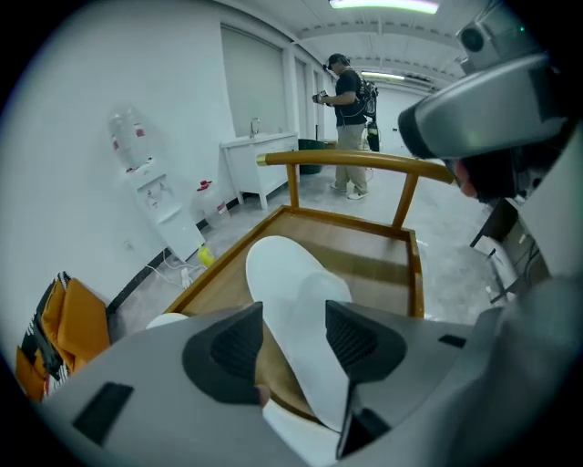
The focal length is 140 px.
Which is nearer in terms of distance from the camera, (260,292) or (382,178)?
(260,292)

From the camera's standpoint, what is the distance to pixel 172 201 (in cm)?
84.1

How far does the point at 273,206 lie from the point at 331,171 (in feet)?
5.35

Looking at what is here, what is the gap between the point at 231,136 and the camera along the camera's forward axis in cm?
131.4

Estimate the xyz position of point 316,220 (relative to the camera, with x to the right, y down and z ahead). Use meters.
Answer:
(0.051, -0.032, 0.293)

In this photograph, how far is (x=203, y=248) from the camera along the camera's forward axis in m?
0.96

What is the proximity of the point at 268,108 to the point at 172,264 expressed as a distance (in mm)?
2456

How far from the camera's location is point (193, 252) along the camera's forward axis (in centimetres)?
110.6

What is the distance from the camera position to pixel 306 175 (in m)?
2.44

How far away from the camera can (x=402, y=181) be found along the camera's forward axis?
2233mm

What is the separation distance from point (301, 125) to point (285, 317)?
3.53 m

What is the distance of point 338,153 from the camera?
0.690ft

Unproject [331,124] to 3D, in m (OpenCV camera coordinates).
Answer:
(1.196, -3.464, 3.532)

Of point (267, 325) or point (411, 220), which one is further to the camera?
point (411, 220)

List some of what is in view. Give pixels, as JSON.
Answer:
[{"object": "person", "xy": [349, 91]}]

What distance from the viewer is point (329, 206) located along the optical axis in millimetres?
1601

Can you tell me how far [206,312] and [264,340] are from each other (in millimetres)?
88
